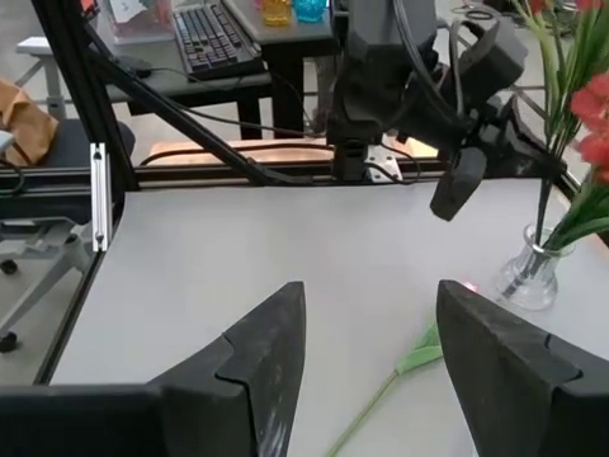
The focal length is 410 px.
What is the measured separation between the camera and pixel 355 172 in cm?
67.1

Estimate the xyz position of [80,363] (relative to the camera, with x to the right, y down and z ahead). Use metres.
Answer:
(-0.242, 0.147, 0.460)

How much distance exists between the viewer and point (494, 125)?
0.336 metres

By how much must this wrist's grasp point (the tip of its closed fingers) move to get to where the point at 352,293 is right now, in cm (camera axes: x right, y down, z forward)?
(4.3, 6.4, 41.3)

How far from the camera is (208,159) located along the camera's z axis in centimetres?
74.0

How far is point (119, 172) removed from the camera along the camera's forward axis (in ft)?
2.115

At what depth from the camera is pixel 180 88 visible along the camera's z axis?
84.9 centimetres

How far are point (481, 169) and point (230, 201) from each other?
0.438 metres

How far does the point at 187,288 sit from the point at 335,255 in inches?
7.84

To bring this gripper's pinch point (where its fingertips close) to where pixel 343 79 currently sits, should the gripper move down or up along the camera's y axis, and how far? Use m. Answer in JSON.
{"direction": "up", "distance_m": 0.143}

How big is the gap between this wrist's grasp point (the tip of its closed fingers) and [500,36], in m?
0.274

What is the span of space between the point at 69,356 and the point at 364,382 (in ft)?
1.067

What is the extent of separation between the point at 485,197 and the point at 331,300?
332mm

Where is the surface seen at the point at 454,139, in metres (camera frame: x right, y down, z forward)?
(0.127, -0.075, 0.339)

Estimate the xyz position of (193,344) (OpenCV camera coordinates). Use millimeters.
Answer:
(-125, 132, 474)

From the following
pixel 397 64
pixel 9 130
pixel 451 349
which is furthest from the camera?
pixel 9 130

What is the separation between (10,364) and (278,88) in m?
1.252

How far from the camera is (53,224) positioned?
4.188 ft

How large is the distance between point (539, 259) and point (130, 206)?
57.2cm

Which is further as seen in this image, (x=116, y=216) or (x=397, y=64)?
(x=116, y=216)

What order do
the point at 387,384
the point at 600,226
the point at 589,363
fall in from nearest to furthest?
1. the point at 589,363
2. the point at 600,226
3. the point at 387,384

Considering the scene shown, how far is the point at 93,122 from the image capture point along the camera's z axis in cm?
58.3

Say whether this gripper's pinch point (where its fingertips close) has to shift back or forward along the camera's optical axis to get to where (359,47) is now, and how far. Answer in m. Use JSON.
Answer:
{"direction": "forward", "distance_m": 0.178}

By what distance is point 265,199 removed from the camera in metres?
0.659

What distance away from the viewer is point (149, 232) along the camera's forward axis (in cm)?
60.8

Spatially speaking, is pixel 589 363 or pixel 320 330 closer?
pixel 589 363

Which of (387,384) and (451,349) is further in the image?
(387,384)
